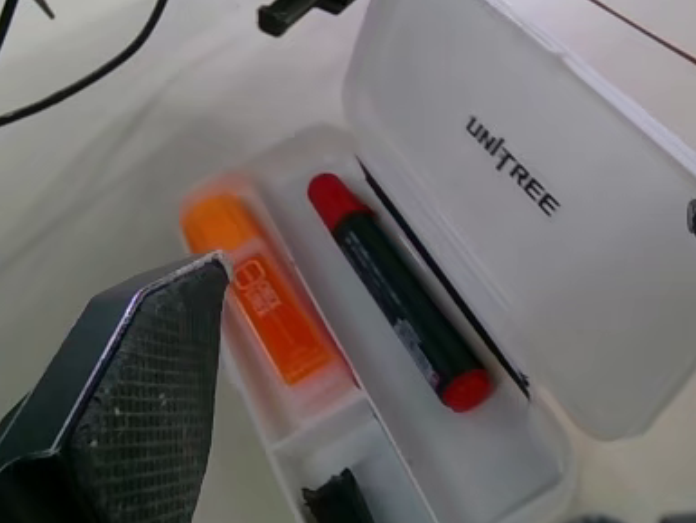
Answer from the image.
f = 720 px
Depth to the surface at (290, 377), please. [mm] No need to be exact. I'd estimate 260 mm.
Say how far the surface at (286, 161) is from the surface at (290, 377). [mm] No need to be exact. approx 122 mm
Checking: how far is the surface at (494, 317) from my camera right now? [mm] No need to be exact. 254 mm from the camera.
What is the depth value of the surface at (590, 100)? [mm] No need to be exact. 209 mm, roughly.
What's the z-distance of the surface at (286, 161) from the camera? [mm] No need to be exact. Approximately 344 mm.
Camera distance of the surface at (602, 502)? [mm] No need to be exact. Estimated at 226 mm.
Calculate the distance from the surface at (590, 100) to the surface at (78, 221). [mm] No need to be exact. I'd say 248 mm.
